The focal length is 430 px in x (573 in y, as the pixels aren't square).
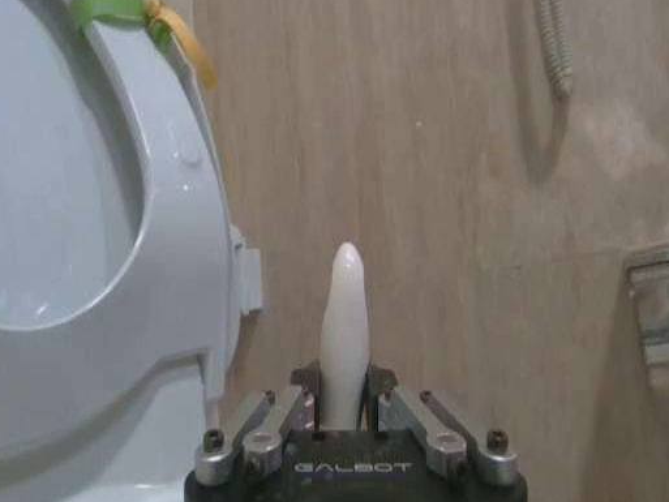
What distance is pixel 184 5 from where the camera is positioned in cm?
92.5

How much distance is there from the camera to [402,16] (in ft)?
2.201

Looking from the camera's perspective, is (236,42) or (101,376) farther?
(236,42)

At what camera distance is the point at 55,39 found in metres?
0.418

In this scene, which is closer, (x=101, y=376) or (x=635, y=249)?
(x=101, y=376)

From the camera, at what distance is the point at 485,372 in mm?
600

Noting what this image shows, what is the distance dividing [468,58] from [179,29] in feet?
1.307

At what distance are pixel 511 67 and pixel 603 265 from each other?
22.9 cm

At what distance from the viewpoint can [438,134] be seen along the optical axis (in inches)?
25.09

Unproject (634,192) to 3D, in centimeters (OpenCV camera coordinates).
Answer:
(35.8, -5.3, 50.6)

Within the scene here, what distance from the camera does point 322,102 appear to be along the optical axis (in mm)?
752

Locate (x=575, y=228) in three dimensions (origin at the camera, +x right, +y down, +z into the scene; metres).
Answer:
(0.306, -0.021, 0.540)

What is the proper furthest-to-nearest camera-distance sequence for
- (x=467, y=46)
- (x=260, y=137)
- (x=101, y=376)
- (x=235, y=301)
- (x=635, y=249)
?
(x=260, y=137) → (x=467, y=46) → (x=635, y=249) → (x=235, y=301) → (x=101, y=376)

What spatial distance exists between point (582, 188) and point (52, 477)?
0.605m

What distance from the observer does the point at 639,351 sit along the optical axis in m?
0.505

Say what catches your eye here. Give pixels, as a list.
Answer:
- toilet brush [344, 329]

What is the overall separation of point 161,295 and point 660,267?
0.493 m

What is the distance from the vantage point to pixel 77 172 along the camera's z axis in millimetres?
397
